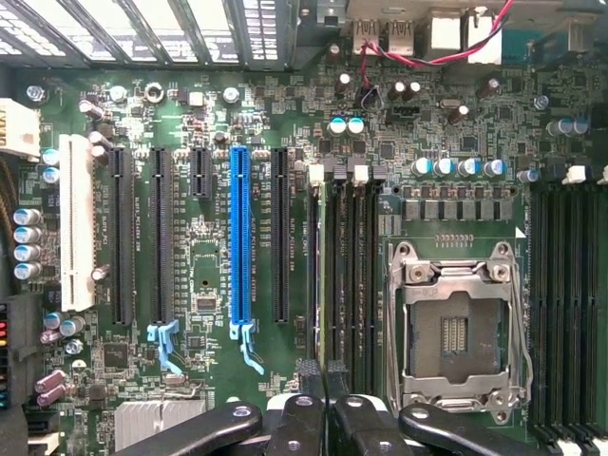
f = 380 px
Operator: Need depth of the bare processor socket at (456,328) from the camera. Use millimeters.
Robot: 204 mm.
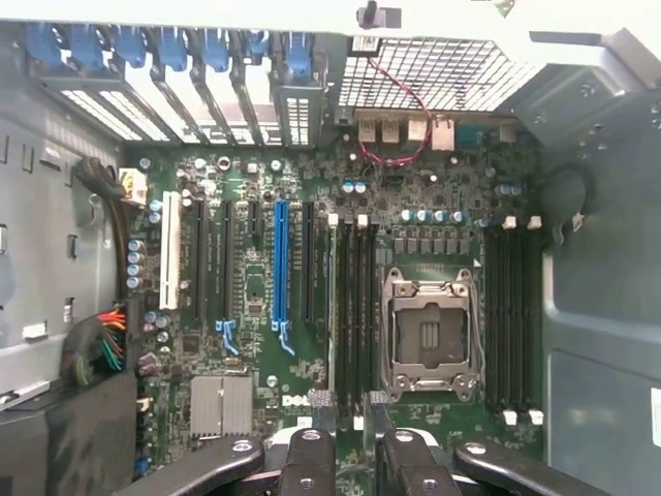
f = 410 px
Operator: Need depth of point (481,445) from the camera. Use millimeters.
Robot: 101 mm.
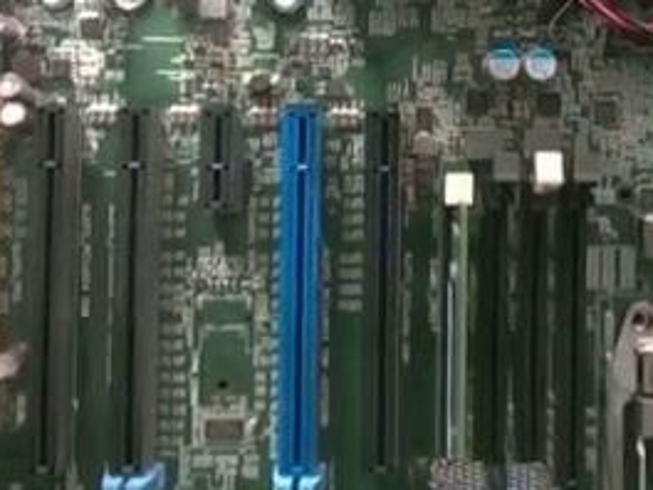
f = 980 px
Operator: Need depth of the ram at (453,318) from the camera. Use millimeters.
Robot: 246 mm.
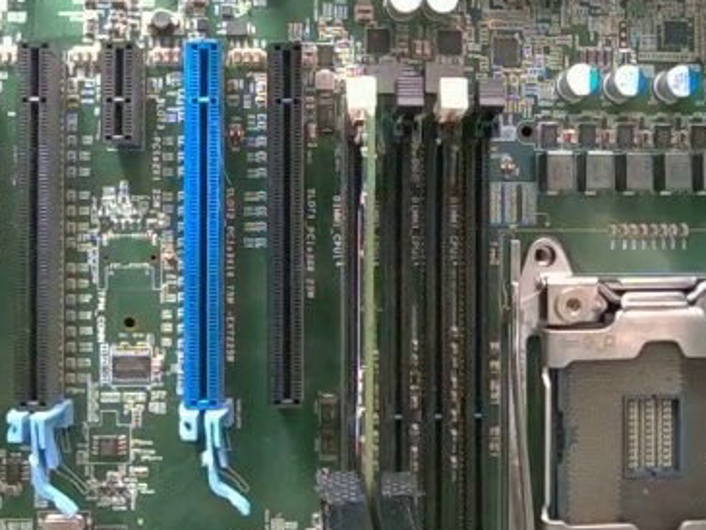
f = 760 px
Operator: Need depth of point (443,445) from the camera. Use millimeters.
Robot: 199 mm.
